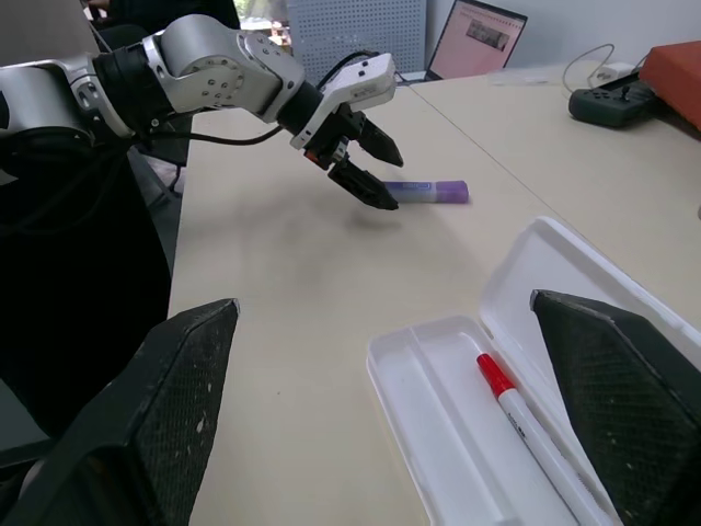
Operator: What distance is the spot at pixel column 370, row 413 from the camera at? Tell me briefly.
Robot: Maybe 28.2 cm.
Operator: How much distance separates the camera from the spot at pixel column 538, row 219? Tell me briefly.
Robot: The depth is 27.8 cm.
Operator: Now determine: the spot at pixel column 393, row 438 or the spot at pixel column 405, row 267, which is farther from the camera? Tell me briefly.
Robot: I think the spot at pixel column 405, row 267.
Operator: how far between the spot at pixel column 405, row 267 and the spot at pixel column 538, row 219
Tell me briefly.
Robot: About 13.8 cm apart.
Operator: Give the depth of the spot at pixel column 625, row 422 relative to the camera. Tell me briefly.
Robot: It's 6.9 cm away.
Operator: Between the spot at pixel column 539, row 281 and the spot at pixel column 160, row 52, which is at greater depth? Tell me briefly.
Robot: The spot at pixel column 160, row 52 is further.
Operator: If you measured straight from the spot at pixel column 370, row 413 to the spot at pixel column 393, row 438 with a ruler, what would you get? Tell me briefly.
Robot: Somewhere around 2.3 cm.
